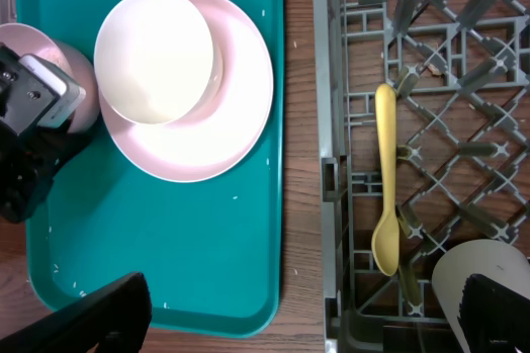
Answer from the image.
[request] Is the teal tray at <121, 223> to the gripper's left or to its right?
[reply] Left.
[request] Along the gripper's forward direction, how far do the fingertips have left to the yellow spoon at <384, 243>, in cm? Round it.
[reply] 14 cm.
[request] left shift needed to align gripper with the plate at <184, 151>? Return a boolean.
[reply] True
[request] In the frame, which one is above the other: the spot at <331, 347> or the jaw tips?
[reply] The jaw tips.
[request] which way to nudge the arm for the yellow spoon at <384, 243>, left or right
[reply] Right.
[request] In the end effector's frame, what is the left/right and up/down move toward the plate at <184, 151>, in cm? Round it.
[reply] 13 cm to the left, 5 cm down.
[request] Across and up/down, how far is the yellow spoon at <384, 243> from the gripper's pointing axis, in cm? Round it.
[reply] 6 cm to the right, 9 cm down.
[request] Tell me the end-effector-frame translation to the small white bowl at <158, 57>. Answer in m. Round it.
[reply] 0.15 m to the left, 0.04 m up, 0.28 m forward.
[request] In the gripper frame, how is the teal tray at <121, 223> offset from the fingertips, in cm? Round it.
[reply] 21 cm to the left, 13 cm down, 23 cm forward.
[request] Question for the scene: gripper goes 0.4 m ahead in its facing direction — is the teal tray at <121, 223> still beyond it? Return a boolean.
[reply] False
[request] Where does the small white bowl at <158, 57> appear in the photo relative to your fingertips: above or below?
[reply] Above.
